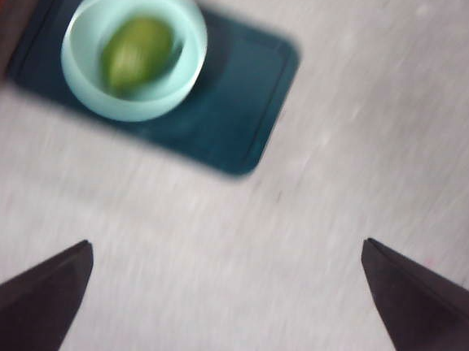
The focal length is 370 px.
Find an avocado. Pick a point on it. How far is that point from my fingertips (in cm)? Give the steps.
Where the fingertips would meet: at (230, 251), depth ~ 12.3 cm
Avocado: at (135, 54), depth ~ 33.0 cm
Ahead = object depth - fingertip depth = 33.0 - 12.3 = 20.7 cm
Right of the fingertips ~ -8.3 cm
Down from the fingertips ~ -12.7 cm
Distance = sqrt(ahead**2 + right**2 + down**2) = sqrt(20.7**2 + (-8.3)**2 + (-12.7)**2) = 25.7 cm
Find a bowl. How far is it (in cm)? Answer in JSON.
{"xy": [83, 79], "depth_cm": 32.8}
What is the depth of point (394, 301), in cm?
10.2
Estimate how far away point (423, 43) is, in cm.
38.9
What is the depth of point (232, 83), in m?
0.375
